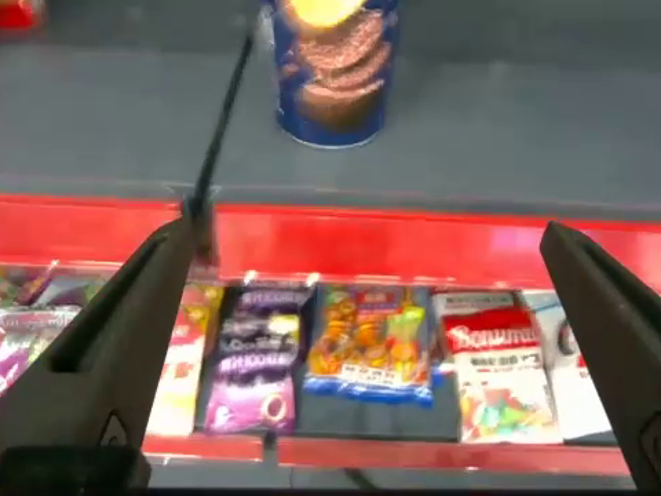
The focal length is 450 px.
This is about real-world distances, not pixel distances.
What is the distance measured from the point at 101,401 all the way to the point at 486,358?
56.4 centimetres

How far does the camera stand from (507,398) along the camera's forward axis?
0.556m

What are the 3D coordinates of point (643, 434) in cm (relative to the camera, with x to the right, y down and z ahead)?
(6.0, 3.6, 8.4)

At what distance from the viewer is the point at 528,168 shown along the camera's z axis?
23.9 cm

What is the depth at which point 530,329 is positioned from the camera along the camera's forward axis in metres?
0.586

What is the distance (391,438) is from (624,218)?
0.410 m

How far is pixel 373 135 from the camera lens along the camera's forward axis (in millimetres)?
250

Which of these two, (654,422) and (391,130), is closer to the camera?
(654,422)

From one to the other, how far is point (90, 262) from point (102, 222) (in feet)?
0.085

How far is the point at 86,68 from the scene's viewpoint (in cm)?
30.0

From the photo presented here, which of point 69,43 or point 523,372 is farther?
point 523,372

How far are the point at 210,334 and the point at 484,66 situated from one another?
45.6 centimetres

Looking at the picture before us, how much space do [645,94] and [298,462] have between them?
1.670 ft

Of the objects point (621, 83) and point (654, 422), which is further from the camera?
point (621, 83)

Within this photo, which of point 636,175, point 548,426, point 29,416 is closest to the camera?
point 29,416

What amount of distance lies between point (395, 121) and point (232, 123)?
0.313ft

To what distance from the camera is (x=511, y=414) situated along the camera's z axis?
55.0 cm

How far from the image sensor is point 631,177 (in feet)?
0.778

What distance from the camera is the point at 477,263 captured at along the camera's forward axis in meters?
0.228

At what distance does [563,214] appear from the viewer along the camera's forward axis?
0.220 metres

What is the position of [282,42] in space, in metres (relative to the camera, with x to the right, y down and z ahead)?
(-0.022, -0.097, 0.215)

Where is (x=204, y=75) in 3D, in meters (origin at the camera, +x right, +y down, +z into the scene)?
(-0.081, -0.112, 0.295)

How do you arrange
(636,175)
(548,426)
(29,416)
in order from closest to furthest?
(29,416), (636,175), (548,426)
